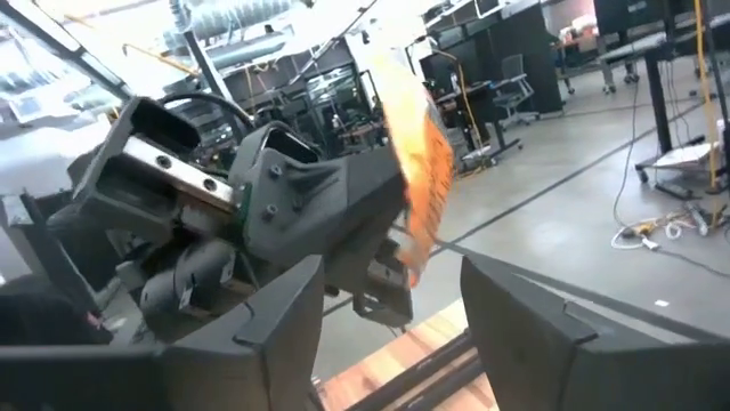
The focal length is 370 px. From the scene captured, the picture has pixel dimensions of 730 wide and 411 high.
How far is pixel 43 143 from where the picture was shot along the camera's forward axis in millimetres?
4154

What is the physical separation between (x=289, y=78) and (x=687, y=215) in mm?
4611

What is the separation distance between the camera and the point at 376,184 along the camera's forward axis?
0.490 ft

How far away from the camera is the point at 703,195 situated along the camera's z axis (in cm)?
215.8

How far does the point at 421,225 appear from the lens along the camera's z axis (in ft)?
0.420

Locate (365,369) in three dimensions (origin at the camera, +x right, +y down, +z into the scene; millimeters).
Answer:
(7, 285, 650)

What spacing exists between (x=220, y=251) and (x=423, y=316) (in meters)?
2.161

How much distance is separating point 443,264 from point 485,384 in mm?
2259

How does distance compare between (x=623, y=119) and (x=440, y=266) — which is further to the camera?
(x=623, y=119)

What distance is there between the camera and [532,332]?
0.235ft

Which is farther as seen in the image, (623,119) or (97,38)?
(623,119)

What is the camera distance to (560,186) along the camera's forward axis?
10.439 ft

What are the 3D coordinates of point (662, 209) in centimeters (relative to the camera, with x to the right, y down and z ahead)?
(187.6, 1.1, 227.9)

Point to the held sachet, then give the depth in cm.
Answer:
(416, 171), 12.6 cm

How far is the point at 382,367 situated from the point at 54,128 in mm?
5161

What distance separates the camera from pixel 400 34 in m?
5.150

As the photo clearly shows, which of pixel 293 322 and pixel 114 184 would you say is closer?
pixel 293 322

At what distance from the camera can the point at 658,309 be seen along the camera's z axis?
160.6 centimetres
